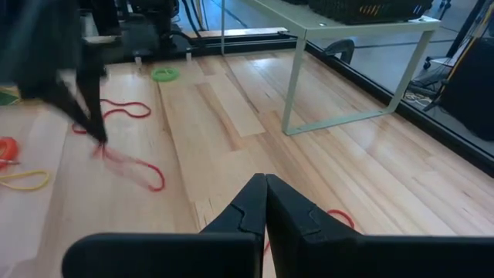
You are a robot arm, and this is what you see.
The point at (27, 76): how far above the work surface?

About 14.5 cm.

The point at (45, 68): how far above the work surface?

About 14.5 cm.

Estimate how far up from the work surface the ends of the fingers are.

About 14.7 cm.

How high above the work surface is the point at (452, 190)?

About 0.0 cm.

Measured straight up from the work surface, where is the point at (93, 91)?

About 10.3 cm.

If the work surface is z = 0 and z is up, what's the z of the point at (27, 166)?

About 0.0 cm.

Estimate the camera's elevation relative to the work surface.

About 23.0 cm.

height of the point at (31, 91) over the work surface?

About 11.6 cm.

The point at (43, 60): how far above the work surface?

About 15.1 cm.

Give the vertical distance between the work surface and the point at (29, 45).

About 16.3 cm.

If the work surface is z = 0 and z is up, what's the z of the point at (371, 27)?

About 15.0 cm.

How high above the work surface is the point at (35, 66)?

About 14.9 cm.

